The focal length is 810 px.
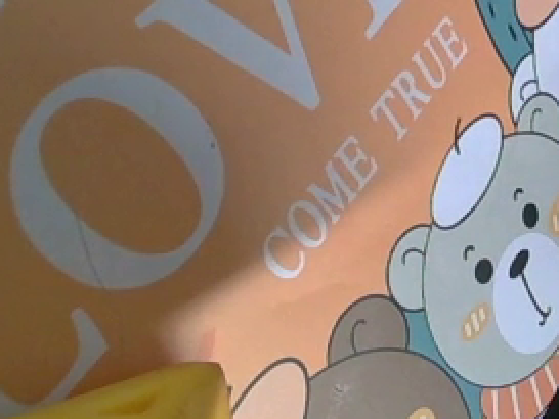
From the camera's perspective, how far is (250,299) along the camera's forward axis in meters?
0.105

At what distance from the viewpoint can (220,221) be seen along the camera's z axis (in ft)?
0.327

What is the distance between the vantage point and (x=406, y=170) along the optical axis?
0.381 feet

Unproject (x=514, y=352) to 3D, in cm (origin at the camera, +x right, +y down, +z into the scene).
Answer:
(4.0, 2.5, 13.8)

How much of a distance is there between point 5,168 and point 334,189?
42 millimetres

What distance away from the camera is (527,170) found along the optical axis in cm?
13.2

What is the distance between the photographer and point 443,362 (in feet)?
0.419

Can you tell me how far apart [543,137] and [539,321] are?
0.033 meters

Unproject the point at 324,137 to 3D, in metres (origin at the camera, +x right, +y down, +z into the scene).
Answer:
(0.006, -0.009, 0.107)

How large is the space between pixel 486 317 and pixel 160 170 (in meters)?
0.064

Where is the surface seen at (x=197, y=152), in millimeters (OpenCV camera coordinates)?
(-9, -7, 96)

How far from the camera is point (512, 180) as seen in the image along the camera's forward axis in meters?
0.131

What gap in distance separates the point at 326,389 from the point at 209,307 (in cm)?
2.4

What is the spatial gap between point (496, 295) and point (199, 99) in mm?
65

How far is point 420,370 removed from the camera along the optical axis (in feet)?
0.409

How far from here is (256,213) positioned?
0.103 meters

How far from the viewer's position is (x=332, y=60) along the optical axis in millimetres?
105

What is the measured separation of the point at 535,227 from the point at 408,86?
0.040 meters
